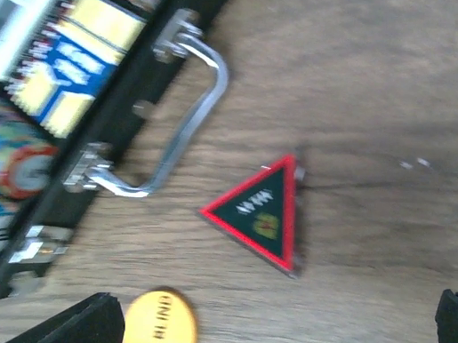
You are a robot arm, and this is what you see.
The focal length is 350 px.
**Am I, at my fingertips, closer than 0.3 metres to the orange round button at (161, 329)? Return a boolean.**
true

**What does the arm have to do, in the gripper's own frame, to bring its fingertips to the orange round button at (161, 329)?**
left 0.065 metres, then down 0.082 metres, then forward 0.070 metres

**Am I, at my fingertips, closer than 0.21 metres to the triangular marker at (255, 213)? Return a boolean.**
true

